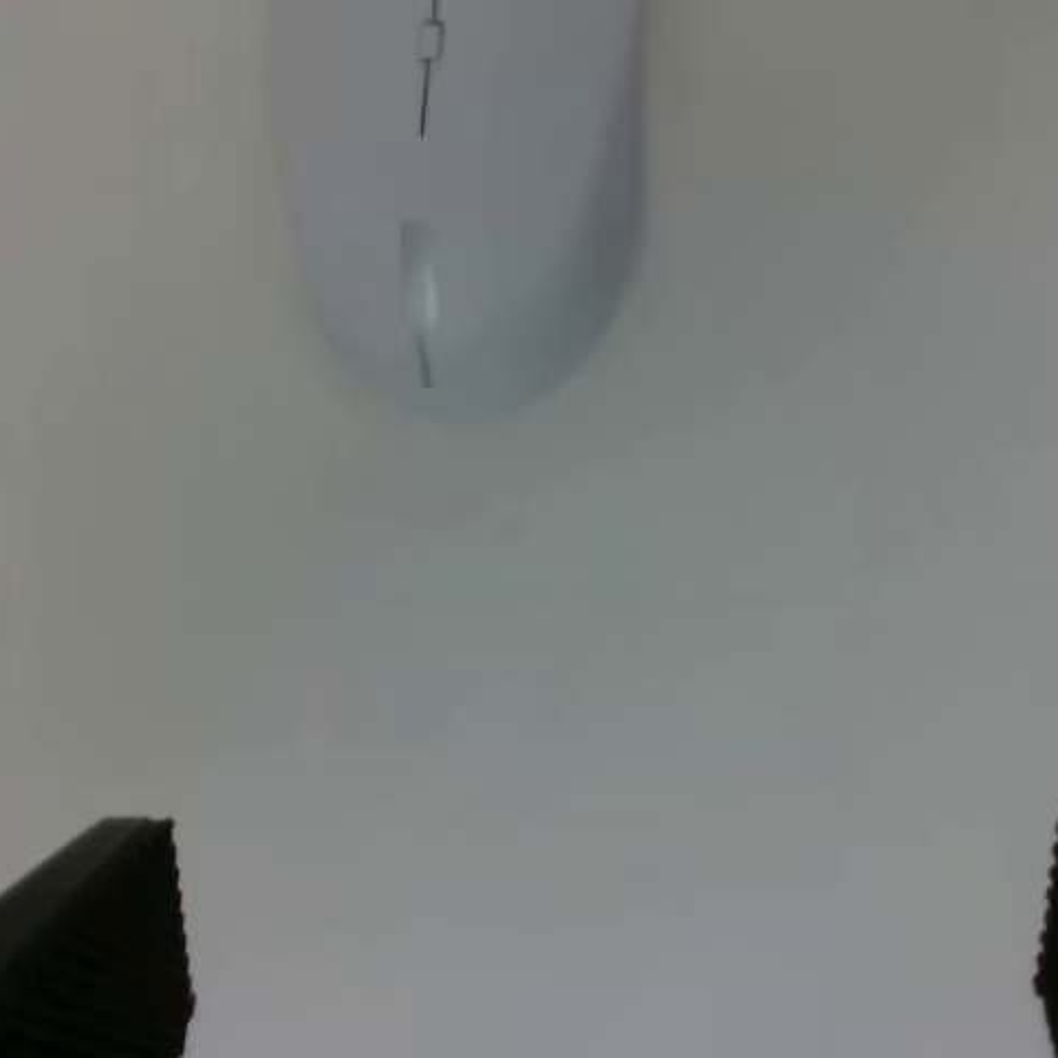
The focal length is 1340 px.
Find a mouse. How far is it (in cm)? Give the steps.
Pixel: (455, 199)
Opposite edges: (289, 210), (640, 210)
Apparent span = 640 - 289 = 351 px
Physical span ≈ 6.1 cm
Depth = focal length · physical span / apparent span = 1340 · 6.1 / 351 = 23.3 cm
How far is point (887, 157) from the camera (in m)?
0.209
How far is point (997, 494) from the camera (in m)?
0.219
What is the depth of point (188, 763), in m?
0.266
